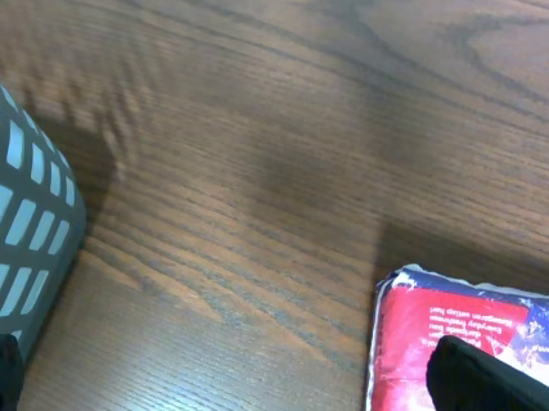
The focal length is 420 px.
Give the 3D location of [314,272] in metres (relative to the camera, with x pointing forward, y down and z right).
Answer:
(0.281, 0.045, 0.025)

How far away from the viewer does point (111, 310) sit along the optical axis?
27.2 cm

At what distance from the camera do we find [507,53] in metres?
0.32

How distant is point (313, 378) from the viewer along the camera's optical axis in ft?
0.87

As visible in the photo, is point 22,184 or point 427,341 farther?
point 427,341

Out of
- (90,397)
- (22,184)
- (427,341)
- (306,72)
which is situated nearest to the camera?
(22,184)

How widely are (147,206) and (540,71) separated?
0.30m

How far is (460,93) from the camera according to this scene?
0.32 meters

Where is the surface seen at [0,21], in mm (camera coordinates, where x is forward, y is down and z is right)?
(332, -159, -234)

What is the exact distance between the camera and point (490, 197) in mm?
296

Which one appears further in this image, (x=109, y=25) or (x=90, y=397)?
(x=109, y=25)

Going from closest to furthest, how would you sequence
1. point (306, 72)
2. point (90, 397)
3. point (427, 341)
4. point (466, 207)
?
point (427, 341), point (90, 397), point (466, 207), point (306, 72)

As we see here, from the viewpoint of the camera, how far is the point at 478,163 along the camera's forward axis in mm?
302

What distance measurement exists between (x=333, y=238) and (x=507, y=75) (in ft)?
0.57

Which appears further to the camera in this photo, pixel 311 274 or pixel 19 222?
pixel 311 274

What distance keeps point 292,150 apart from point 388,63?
0.10 m

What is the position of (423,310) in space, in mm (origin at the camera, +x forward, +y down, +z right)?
(222, 53, 75)

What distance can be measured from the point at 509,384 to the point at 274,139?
247 mm

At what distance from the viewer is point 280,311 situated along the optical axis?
0.900 feet

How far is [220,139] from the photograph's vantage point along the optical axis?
12.01 inches

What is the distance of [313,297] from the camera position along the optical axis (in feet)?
0.91

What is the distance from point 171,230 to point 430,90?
21.1 cm

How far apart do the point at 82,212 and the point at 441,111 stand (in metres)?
0.26
